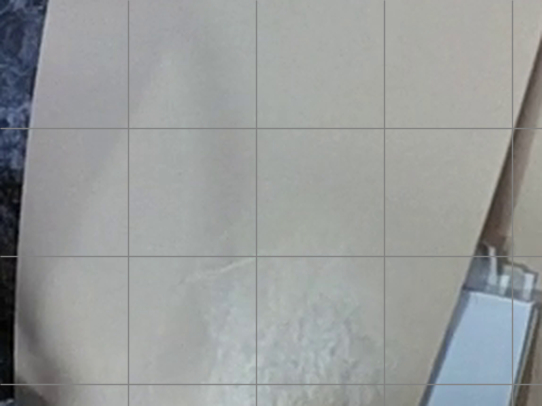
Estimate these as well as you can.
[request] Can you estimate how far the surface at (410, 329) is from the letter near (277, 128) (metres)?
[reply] roughly 0.036m
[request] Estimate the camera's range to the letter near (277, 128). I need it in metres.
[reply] roughly 0.098m
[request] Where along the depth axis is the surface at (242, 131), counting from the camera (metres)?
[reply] roughly 0.100m
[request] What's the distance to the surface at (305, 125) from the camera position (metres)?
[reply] roughly 0.096m
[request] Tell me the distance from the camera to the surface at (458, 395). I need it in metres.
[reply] roughly 0.086m
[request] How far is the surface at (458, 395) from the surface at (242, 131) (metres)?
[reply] roughly 0.051m
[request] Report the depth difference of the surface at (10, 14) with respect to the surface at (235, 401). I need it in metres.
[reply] roughly 0.026m
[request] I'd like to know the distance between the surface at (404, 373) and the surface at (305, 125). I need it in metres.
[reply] roughly 0.039m
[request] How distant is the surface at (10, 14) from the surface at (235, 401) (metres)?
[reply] roughly 0.092m
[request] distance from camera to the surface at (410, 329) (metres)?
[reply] roughly 0.089m
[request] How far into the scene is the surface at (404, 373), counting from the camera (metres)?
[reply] roughly 0.090m
